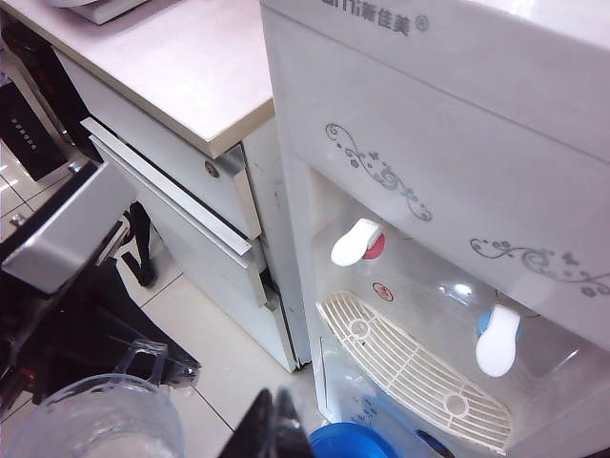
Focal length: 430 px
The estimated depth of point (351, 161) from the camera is 27.4 centimeters.
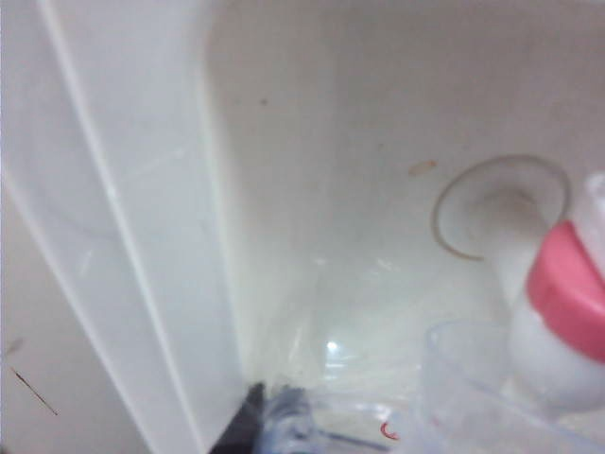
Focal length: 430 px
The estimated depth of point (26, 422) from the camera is 19.4 centimeters.
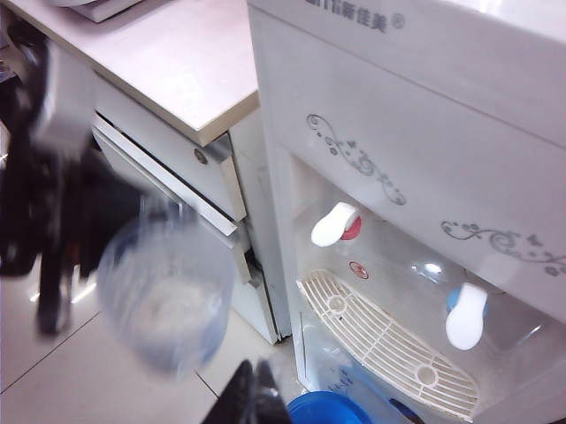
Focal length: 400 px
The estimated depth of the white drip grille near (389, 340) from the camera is 45.2 centimeters.
